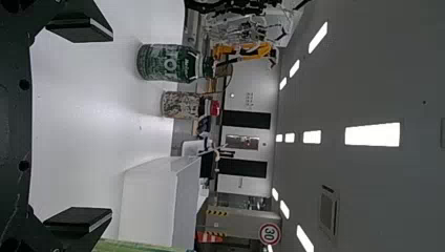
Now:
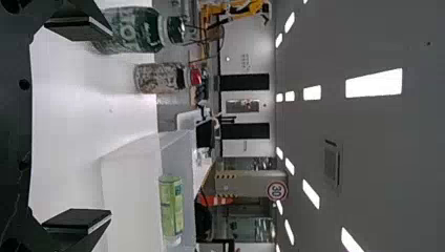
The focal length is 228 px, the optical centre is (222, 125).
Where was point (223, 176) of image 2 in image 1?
[214, 212]
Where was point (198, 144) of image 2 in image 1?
[200, 173]
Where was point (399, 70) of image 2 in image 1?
[397, 124]
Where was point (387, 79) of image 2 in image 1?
[386, 131]
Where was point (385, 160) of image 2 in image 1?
[383, 212]
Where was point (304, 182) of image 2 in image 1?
[299, 228]
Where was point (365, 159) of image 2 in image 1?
[363, 209]
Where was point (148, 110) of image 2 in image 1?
[169, 133]
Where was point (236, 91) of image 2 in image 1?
[237, 127]
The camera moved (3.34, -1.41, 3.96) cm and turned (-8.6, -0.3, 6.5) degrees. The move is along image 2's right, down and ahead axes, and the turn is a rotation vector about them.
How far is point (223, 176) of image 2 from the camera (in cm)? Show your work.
In image 1: (214, 212)
Lens distortion: small
With the camera's turn undone = (214, 212) rotated by (8.6, 0.3, -6.5) degrees = (223, 175)
Disparity in y = 175 - 176 = -1 px, too small to triangulate
Depth by eye ≈ 772.1 cm
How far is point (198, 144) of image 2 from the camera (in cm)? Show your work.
In image 1: (200, 173)
Lens distortion: small
With the camera's turn undone = (200, 173) rotated by (8.6, 0.3, -6.5) degrees = (205, 140)
Disparity in x = 205 - 198 = 7 px, too small to triangulate
Depth by eye ≈ 164.6 cm
